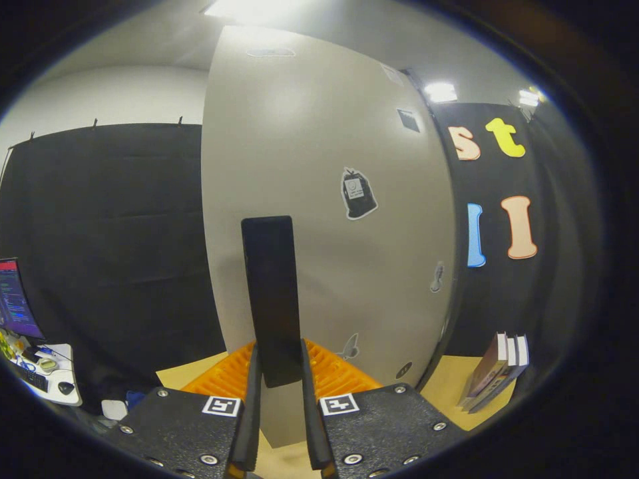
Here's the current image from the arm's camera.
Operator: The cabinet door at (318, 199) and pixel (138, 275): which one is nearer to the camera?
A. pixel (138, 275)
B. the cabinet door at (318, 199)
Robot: B.
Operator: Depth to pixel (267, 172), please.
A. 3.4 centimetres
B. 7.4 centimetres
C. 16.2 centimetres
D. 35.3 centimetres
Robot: C.
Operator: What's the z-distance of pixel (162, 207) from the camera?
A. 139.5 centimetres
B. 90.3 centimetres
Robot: B.
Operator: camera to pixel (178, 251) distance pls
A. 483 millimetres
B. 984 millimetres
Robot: B.
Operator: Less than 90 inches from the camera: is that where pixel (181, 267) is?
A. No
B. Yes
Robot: B.
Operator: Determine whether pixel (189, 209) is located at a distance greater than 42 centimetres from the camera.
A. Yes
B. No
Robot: A.
